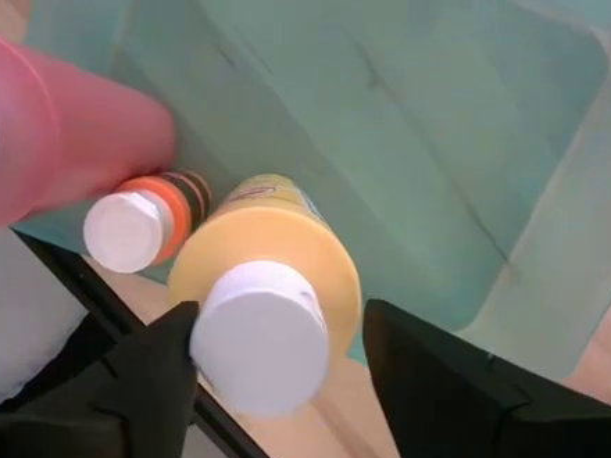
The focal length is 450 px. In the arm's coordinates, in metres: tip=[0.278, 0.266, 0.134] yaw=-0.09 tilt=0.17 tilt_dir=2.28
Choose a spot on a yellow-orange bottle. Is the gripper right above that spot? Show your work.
Yellow-orange bottle: at (272, 250)
Spot straight below the gripper: (292, 325)
Gap right in the picture ~ -0.005 m
Gap up in the picture ~ 0.019 m
Picture right, in the arm's axes = (cos(yaw), sin(yaw)) = (cos(-0.09), sin(-0.09)) = (0.996, -0.090)
Picture up, in the arm's axes = (-sin(yaw), cos(yaw)) = (0.090, 0.996)
Move = gap right * picture right + gap up * picture up = -0.005 * (0.996, -0.090) + 0.019 * (0.090, 0.996) = (-0.003, 0.019) m
Target = tip + move = (0.278, 0.266) + (-0.003, 0.019) = (0.275, 0.285) m
Distance to move = sqrt((-0.003)**2 + 0.019**2) = 0.019 m
Lined up (within 0.02 m)? 0.019 < 0.02, so yes
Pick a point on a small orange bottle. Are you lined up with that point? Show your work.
Small orange bottle: at (147, 215)
Spot straight below the gripper: (292, 325)
Gap right in the picture ~ -0.048 m
Gap up in the picture ~ 0.020 m
Picture right, in the arm's axes = (cos(yaw), sin(yaw)) = (cos(-0.09), sin(-0.09)) = (0.996, -0.090)
Picture up, in the arm's axes = (-sin(yaw), cos(yaw)) = (0.090, 0.996)
Move = gap right * picture right + gap up * picture up = -0.048 * (0.996, -0.090) + 0.020 * (0.090, 0.996) = (-0.046, 0.024) m
Target = tip + move = (0.278, 0.266) + (-0.046, 0.024) = (0.232, 0.290) m
Distance to move = sqrt((-0.046)**2 + 0.024**2) = 0.052 m
Lined up (within 0.02 m)? 0.052 >= 0.02, so no
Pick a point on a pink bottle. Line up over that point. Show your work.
Pink bottle: at (43, 132)
Spot straight below the gripper: (292, 325)
Gap right in the picture ~ -0.061 m
Gap up in the picture ~ 0.046 m
Picture right, in the arm's axes = (cos(yaw), sin(yaw)) = (cos(-0.09), sin(-0.09)) = (0.996, -0.090)
Picture up, in the arm's axes = (-sin(yaw), cos(yaw)) = (0.090, 0.996)
Move = gap right * picture right + gap up * picture up = -0.061 * (0.996, -0.090) + 0.046 * (0.090, 0.996) = (-0.057, 0.051) m
Target = tip + move = (0.278, 0.266) + (-0.057, 0.051) = (0.221, 0.317) m
Distance to move = sqrt((-0.057)**2 + 0.051**2) = 0.076 m
Lined up to begin with (within 0.02 m)? 0.076 >= 0.02, so no
